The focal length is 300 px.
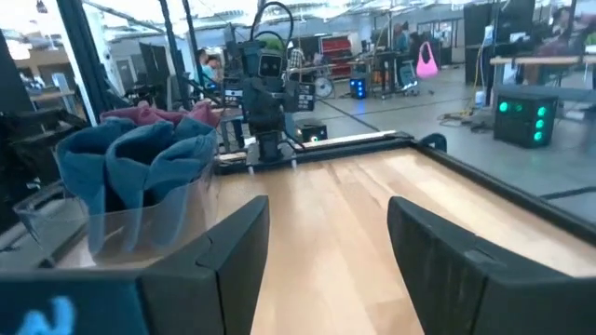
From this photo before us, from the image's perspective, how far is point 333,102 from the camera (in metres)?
5.468

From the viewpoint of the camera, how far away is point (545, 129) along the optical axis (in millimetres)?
3052

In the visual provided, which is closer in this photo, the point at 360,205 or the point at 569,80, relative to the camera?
the point at 360,205

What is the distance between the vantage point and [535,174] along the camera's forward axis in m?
2.540

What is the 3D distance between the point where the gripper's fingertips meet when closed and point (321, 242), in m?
0.337

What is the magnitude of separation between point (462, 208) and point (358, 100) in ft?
17.396

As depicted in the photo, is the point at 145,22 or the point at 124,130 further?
the point at 145,22

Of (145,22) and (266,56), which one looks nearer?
(266,56)

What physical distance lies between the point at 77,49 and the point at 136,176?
1.425 ft

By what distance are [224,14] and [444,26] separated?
3.542m

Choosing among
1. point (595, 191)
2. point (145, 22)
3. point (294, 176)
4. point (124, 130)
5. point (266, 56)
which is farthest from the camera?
point (145, 22)

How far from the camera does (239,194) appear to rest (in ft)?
2.067

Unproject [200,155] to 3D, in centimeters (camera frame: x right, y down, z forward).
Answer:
(-13.6, -1.6, 42.8)

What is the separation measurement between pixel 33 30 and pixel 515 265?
5395 millimetres

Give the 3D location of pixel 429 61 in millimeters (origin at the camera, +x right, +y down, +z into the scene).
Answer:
(2274, -1799, 5144)

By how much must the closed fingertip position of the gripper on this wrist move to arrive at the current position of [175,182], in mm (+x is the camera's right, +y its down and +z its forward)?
(-170, 2, 288)

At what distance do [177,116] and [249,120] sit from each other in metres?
0.184

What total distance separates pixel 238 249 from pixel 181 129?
18.13 inches

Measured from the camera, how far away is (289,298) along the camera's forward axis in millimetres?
338

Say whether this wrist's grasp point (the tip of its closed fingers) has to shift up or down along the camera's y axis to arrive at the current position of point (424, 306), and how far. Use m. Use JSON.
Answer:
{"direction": "down", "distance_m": 0.020}

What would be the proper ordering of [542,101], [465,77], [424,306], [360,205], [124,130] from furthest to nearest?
1. [465,77]
2. [542,101]
3. [360,205]
4. [124,130]
5. [424,306]

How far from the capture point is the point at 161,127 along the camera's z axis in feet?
1.469

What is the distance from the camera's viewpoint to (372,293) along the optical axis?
329 millimetres

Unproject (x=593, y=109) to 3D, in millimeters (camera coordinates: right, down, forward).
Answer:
(2894, -561, 2925)

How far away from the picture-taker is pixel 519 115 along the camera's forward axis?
318.4 cm

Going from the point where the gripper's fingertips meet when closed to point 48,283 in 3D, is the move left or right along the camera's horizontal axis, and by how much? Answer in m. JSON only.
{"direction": "left", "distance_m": 0.040}

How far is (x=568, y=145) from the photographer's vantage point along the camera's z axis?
3024 millimetres
